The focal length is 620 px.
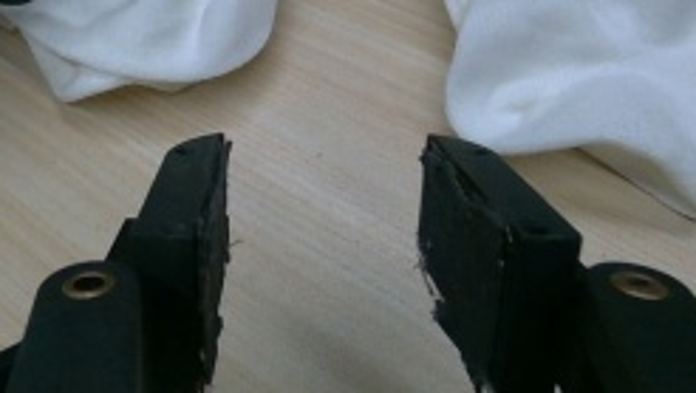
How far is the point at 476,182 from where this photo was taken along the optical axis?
0.278 feet

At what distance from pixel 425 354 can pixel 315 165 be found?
55 mm

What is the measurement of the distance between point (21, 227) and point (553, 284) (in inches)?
5.21

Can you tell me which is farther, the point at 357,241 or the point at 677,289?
the point at 357,241

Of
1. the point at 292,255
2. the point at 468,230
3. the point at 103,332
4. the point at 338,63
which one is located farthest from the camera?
the point at 338,63

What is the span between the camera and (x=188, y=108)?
172 mm

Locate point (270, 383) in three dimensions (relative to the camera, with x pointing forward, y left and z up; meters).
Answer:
(0.135, 0.017, -0.040)

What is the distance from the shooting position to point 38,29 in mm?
170

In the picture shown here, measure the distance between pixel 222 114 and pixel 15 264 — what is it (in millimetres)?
67

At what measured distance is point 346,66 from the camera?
0.591ft

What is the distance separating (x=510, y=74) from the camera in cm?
16.6

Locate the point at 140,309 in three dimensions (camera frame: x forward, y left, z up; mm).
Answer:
(64, 22, -12)

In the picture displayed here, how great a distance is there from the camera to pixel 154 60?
6.23 inches

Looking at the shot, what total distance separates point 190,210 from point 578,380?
0.159 feet

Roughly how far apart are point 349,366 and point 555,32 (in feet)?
0.333

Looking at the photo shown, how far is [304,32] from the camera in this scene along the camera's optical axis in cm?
18.7

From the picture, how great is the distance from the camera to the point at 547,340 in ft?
0.255

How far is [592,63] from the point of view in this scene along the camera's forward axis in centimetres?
17.1

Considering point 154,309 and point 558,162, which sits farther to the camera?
point 558,162

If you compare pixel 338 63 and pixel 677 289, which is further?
pixel 338 63

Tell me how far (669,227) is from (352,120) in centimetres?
8.1

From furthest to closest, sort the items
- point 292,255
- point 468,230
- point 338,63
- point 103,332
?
point 338,63 > point 292,255 > point 468,230 > point 103,332

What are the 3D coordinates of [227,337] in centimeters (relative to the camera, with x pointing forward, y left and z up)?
(14.0, 2.8, -3.2)
